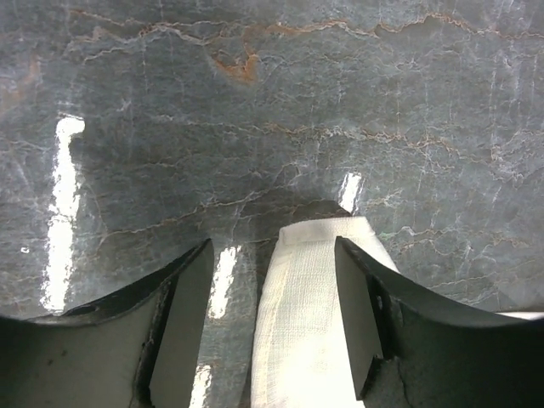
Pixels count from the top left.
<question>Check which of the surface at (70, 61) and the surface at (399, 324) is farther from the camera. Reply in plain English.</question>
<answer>The more distant is the surface at (70, 61).</answer>
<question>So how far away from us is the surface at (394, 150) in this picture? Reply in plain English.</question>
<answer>Around 17.8 centimeters.</answer>
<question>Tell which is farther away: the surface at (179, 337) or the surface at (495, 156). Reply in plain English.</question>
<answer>I'd go with the surface at (495, 156).</answer>
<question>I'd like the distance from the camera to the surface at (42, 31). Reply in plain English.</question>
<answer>Its depth is about 10.8 centimeters.</answer>
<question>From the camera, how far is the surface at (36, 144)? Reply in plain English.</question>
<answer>Roughly 11.6 centimeters from the viewpoint.</answer>
